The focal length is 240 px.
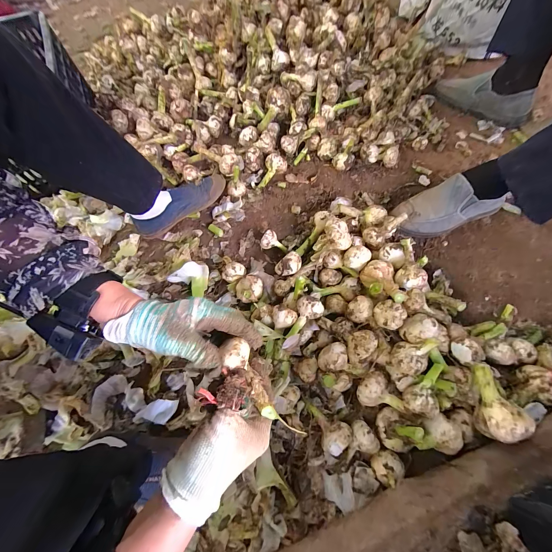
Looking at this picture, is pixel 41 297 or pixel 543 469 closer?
pixel 41 297

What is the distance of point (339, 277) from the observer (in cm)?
50.1

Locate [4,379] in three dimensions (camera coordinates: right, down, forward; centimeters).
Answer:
(-46.2, 17.7, 41.2)

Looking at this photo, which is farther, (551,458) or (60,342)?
(551,458)

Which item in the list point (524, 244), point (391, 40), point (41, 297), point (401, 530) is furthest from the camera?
point (391, 40)

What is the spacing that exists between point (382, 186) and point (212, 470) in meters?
0.722

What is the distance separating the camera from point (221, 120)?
0.732 metres

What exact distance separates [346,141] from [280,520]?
80.8cm

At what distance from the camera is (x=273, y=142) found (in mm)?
665

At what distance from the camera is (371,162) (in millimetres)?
665

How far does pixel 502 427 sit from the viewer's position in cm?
32.2

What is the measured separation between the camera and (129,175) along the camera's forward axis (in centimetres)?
42.7

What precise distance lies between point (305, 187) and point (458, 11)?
92.2 cm

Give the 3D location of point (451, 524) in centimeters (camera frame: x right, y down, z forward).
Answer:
(21.5, 30.3, 29.5)

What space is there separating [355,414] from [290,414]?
11.5cm

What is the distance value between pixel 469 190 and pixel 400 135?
0.281 meters

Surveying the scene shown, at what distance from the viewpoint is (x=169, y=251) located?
58.2cm

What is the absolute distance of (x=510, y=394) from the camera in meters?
0.384

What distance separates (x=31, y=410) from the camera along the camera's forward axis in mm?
418

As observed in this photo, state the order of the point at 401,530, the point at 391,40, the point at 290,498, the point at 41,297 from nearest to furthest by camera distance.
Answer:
the point at 41,297
the point at 401,530
the point at 290,498
the point at 391,40

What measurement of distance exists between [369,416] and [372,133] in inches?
28.16

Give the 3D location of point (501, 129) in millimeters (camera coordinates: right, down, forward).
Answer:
(710, -461, 759)

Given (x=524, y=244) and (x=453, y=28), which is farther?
(x=453, y=28)
